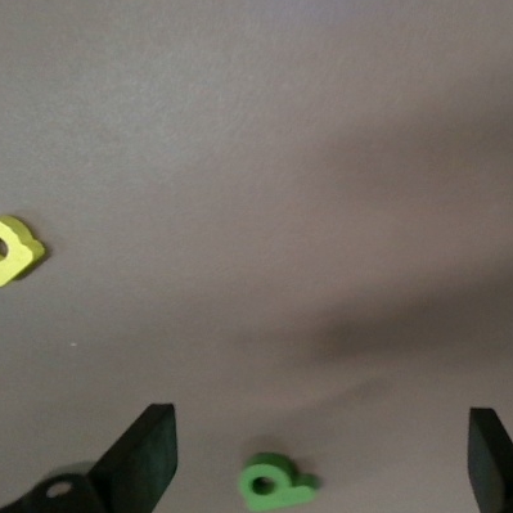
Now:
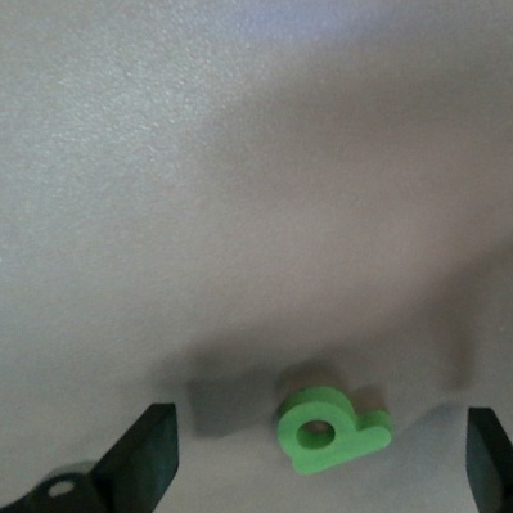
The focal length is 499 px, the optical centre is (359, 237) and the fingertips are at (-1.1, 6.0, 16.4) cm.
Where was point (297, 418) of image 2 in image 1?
[252, 473]
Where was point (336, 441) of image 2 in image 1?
[277, 492]
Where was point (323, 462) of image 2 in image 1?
[267, 505]
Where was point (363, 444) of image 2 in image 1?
[295, 496]
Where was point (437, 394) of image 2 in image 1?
[347, 469]
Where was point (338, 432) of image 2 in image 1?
[279, 486]
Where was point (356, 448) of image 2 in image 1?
[290, 498]
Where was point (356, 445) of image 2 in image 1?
[290, 497]
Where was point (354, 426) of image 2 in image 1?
[290, 483]
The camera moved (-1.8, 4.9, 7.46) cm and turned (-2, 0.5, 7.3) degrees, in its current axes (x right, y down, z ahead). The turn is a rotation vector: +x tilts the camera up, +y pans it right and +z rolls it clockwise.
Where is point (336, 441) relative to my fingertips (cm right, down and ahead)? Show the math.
In image 1: (277, 492)
Lens distortion: small, but the shift is too small to rely on once the turn is undone
Depth by eye ≈ 15.1 cm
Right of the camera = (x − centre x) × depth ÷ focal length = (336 − 359) × 15.1 ÷ 499 = -0.7 cm
Down from the camera = (y − centre y) × depth ÷ focal length = (441 − 237) × 15.1 ÷ 499 = 6.2 cm
From the fingertips = (right, down, depth) − fingertips = (-0.7, 6.2, 15.1) − (-1.1, 6.0, 16.4) = (0.4, 0.2, -1.3) cm
Would the fingertips close on that exact spot? yes
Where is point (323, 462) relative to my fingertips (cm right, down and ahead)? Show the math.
In image 1: (267, 505)
Lens distortion: small, but the shift is too small to rely on once the turn is undone
Depth by eye ≈ 15.3 cm
Right of the camera = (x − centre x) × depth ÷ focal length = (323 − 359) × 15.3 ÷ 499 = -1.1 cm
Down from the camera = (y − centre y) × depth ÷ focal length = (462 − 237) × 15.3 ÷ 499 = 6.9 cm
From the fingertips = (right, down, depth) − fingertips = (-1.1, 6.9, 15.3) − (-1.1, 6.0, 16.4) = (0.0, 0.9, -1.1) cm
Would the fingertips close on that exact spot? yes
